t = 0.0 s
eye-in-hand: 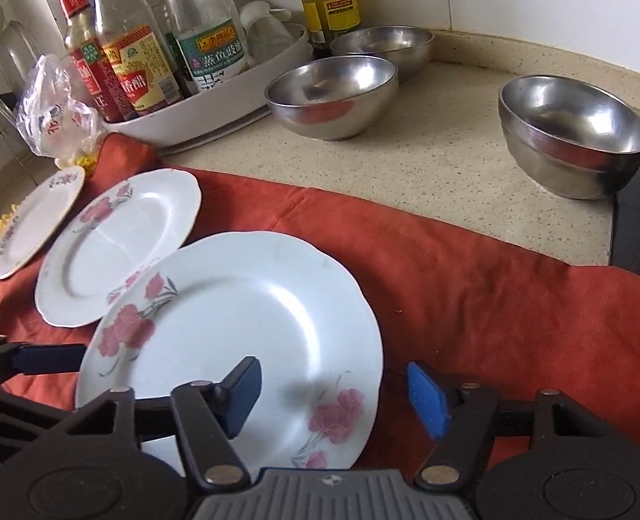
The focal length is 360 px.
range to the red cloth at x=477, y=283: 184mm.
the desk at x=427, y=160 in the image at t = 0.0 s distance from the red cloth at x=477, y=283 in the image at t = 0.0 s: 127mm.
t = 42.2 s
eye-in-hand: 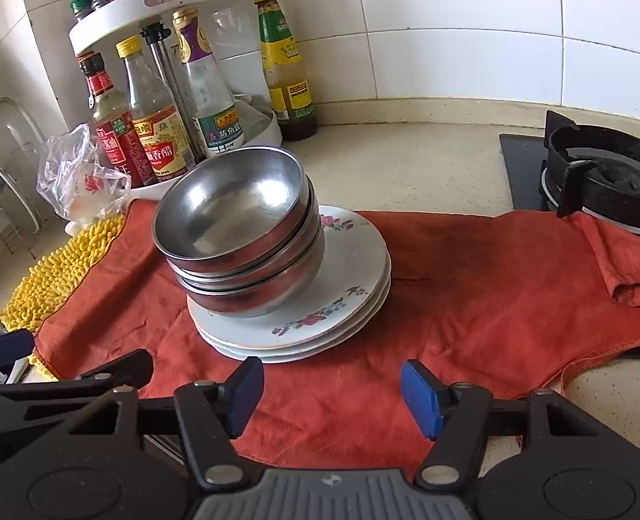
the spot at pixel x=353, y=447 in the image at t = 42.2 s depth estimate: 207mm.
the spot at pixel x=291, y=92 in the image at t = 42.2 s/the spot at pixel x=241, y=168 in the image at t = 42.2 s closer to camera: The spot at pixel x=241, y=168 in the image at t = 42.2 s.
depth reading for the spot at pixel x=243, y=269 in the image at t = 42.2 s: 223mm.
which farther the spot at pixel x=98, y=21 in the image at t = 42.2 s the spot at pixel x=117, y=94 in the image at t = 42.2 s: The spot at pixel x=117, y=94 in the image at t = 42.2 s.
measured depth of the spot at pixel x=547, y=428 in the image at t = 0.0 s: 63mm.
